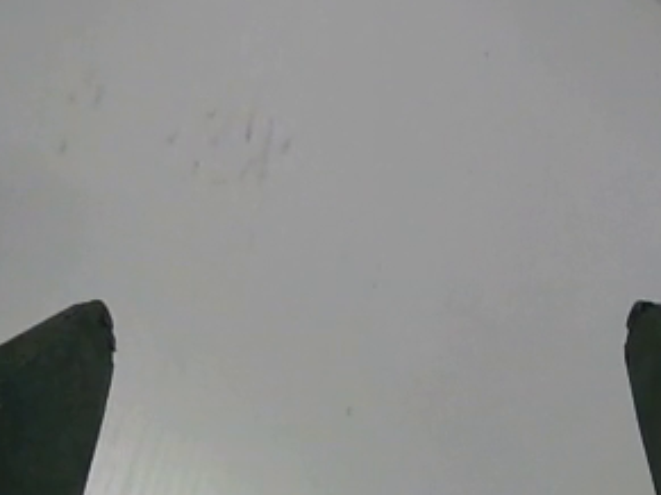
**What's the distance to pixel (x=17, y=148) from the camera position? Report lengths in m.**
0.365 m.

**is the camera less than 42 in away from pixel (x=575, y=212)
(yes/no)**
Yes.

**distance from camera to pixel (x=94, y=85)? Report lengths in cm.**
38.3 cm.

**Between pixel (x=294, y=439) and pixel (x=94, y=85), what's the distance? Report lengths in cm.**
18.3 cm.

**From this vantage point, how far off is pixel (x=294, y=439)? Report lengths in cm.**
42.0 cm.

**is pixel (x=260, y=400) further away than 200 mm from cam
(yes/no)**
Yes.

